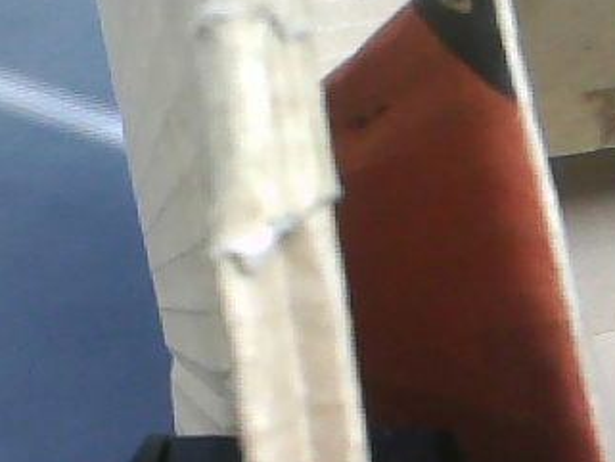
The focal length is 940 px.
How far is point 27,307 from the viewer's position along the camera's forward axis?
54.4 centimetres

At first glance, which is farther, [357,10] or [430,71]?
[357,10]

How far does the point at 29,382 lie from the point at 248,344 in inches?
18.61

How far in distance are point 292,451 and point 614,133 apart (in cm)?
18.8

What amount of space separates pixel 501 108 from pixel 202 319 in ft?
0.154

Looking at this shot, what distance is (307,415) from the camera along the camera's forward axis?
0.082 metres

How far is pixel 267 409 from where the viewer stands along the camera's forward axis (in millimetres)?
81

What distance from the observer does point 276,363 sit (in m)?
0.082

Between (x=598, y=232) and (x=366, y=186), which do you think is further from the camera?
(x=598, y=232)

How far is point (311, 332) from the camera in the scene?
0.270 feet

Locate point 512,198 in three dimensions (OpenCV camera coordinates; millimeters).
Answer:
(24, -4, 113)

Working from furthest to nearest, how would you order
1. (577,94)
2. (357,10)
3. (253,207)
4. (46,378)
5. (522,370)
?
1. (46,378)
2. (357,10)
3. (577,94)
4. (522,370)
5. (253,207)

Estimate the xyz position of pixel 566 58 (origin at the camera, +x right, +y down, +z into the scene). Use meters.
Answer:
(0.045, -0.030, 0.165)

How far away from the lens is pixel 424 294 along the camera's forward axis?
14.3 cm

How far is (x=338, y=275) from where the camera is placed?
8.3 centimetres

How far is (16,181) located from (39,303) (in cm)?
8.6

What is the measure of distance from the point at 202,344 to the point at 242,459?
4.0 cm

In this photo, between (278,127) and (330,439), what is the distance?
0.089 feet

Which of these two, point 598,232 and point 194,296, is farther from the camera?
point 598,232

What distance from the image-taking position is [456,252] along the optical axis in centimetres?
12.9

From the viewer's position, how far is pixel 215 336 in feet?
0.366

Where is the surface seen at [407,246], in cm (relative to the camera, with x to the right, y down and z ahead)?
(1.5, 0.2, 14.4)

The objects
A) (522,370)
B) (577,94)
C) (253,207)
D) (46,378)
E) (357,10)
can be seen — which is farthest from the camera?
(46,378)
